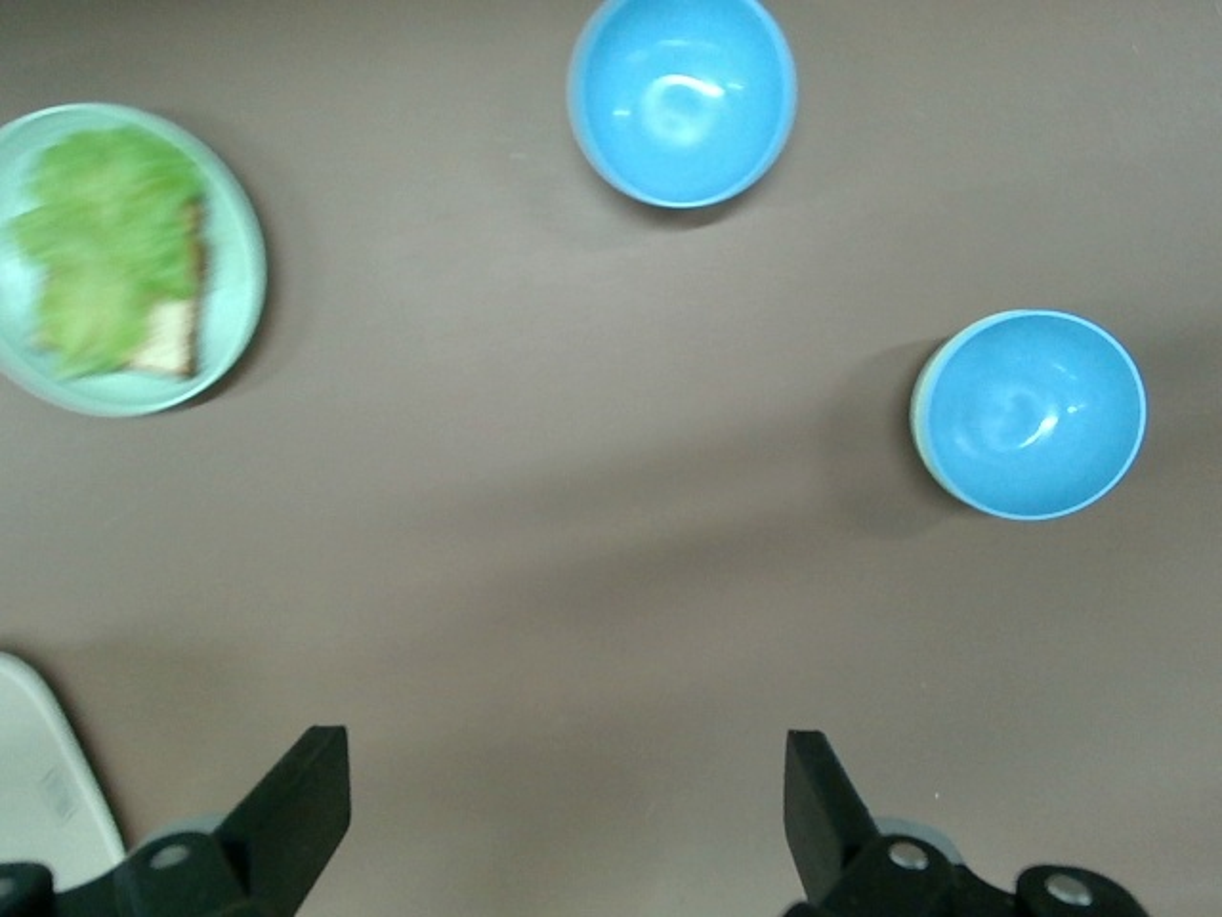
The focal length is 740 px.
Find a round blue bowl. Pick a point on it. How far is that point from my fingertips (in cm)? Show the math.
Where the fingertips would meet: pixel (570, 746), depth ≈ 16.4 cm
Round blue bowl: pixel (680, 85), depth ≈ 48.5 cm
Ahead = object depth - fingertip depth = 48.5 - 16.4 = 32.1 cm
Right of the fingertips ≈ 5.2 cm
Down from the fingertips ≈ -31.4 cm
Total distance = √(ahead² + right² + down²) = √(32.1² + 5.2² + (-31.4)²) = 45.2 cm
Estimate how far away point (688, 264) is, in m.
0.516
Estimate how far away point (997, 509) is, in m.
0.498
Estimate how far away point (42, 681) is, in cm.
56.4
